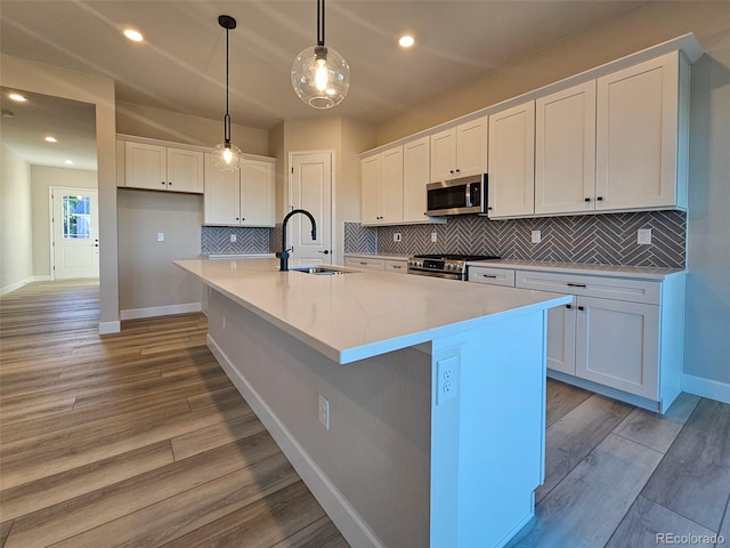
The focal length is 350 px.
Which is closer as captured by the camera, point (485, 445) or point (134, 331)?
point (485, 445)

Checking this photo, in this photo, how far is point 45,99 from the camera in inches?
145

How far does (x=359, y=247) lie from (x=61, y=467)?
395 centimetres

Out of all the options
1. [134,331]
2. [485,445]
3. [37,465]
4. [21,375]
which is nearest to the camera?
[485,445]

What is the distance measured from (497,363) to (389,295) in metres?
0.45

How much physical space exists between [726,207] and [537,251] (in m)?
1.26

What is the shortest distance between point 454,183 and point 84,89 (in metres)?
4.10

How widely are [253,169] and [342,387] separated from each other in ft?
15.2

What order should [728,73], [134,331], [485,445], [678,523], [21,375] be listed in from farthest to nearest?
[134,331] → [21,375] → [728,73] → [678,523] → [485,445]

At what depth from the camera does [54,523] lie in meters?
1.35

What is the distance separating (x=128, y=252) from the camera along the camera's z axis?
186 inches

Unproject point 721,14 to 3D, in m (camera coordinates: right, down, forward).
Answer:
(2.31, -1.68, 2.24)

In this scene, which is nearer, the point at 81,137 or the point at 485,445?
the point at 485,445

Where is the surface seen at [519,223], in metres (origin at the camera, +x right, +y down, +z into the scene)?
(1.52, -0.50, 3.40)

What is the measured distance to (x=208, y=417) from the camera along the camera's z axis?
216 centimetres

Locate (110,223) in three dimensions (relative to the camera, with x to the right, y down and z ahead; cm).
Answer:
(-289, -58, 392)

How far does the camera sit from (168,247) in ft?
16.4

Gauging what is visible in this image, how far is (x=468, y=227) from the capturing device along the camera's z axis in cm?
391

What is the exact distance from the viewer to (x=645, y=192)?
7.59ft

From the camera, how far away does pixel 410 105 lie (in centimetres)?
453

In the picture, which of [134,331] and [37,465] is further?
[134,331]

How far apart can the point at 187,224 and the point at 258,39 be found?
9.76ft

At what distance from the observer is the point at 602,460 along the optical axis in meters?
1.71
